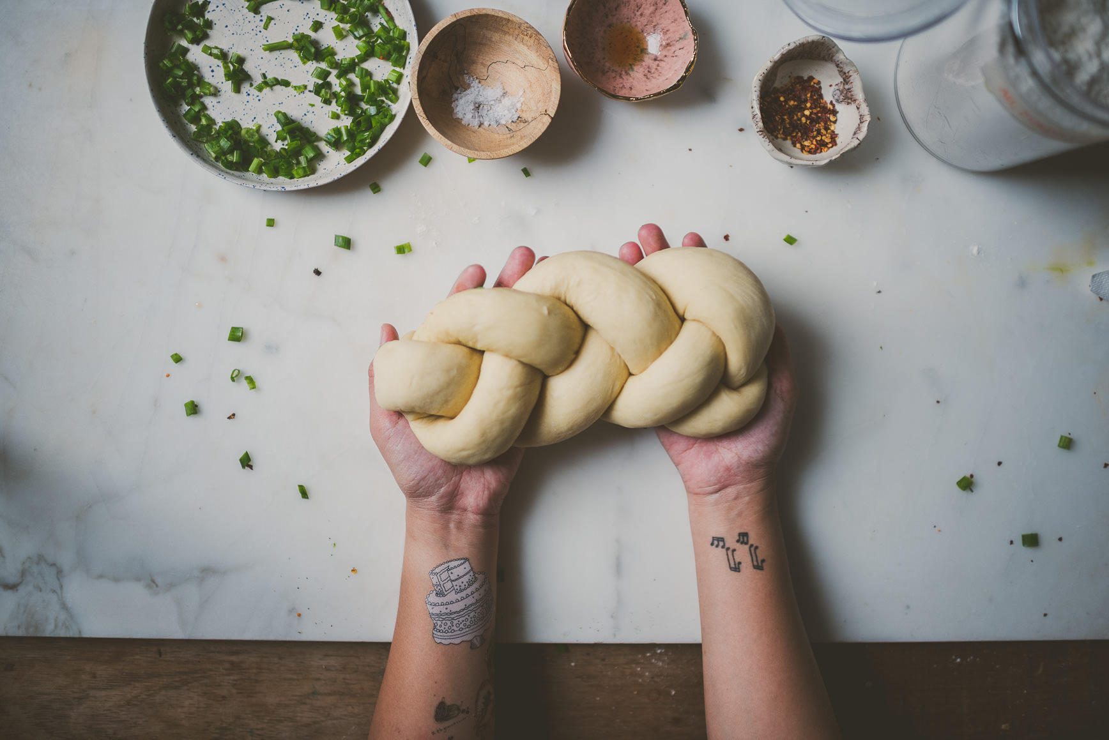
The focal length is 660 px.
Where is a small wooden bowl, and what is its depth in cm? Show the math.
Pixel: (492, 66)
Edge pixels: (421, 41), (550, 120)
Apparent size = √((550 − 421)² + (120 − 41)²) = 151 px
True size ≈ 11.7 cm
Depth = focal length × true size ÷ apparent size = 660 × 11.7 ÷ 151 = 51.1 cm
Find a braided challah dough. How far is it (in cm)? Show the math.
Pixel: (584, 354)
Edge pixels: (374, 387), (773, 320)
Apparent size = √((773 − 374)² + (387 − 320)²) = 405 px
True size ≈ 25.3 cm
Depth = focal length × true size ÷ apparent size = 660 × 25.3 ÷ 405 = 41.2 cm
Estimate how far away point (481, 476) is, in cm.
48.9
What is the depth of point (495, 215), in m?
0.53
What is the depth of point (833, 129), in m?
0.52
